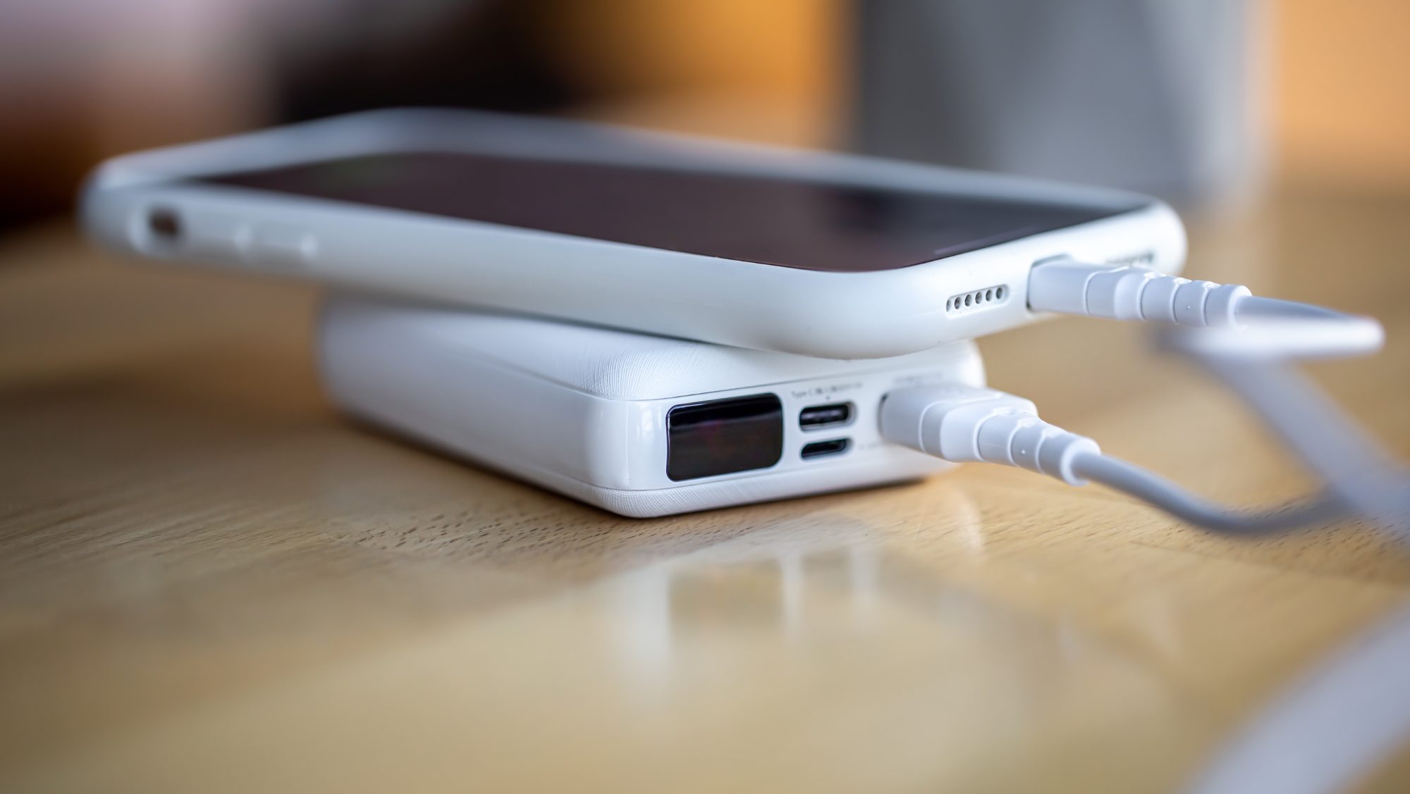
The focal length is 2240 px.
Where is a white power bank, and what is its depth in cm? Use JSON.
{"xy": [623, 407], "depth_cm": 30.3}
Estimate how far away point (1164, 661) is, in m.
0.26
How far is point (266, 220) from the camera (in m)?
0.37
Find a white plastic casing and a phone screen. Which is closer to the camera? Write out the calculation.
White plastic casing: at (599, 262), depth ≈ 31.7 cm
Phone screen: at (681, 208), depth ≈ 35.6 cm
Depths: 31.7 < 35.6
Closer to the camera: white plastic casing
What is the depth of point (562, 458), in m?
0.31
